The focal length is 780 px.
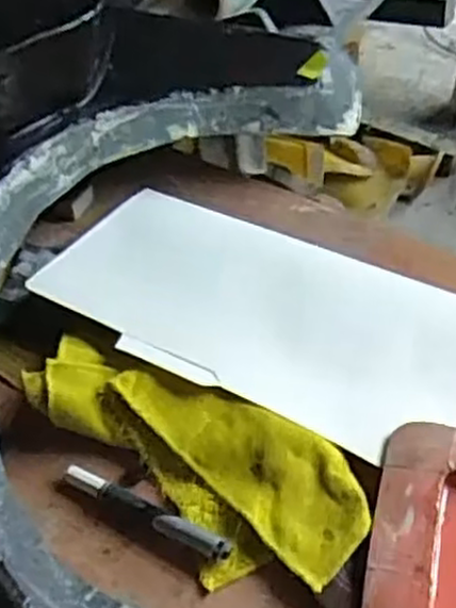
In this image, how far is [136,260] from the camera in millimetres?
688

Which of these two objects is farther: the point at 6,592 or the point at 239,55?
the point at 239,55

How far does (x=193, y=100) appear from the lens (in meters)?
0.806

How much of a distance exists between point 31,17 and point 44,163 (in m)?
0.117

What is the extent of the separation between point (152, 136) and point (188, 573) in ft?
1.434

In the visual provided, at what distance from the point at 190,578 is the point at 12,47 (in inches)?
17.46

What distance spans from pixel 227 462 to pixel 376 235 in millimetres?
323

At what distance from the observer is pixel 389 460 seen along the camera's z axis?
565 mm

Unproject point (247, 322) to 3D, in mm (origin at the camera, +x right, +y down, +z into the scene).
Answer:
(17, 17, 667)

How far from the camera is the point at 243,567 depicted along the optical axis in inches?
20.20

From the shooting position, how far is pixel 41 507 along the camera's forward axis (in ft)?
1.820

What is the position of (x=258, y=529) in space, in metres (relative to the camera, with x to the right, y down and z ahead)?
(0.021, 0.157, 0.523)

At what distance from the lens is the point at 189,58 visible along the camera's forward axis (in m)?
0.879

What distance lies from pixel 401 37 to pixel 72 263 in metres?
1.567

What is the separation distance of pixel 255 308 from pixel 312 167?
90.0 centimetres

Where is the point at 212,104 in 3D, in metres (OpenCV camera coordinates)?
(-0.015, -0.195, 0.811)

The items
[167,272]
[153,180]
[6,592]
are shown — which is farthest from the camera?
[153,180]

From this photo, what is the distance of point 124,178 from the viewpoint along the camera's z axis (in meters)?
0.819

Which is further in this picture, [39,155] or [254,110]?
[254,110]

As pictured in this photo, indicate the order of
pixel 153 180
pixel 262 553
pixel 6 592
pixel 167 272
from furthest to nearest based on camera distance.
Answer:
pixel 153 180 → pixel 167 272 → pixel 262 553 → pixel 6 592

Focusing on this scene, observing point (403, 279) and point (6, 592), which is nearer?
point (6, 592)

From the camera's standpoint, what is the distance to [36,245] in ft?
2.505

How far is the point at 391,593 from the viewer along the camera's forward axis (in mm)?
481
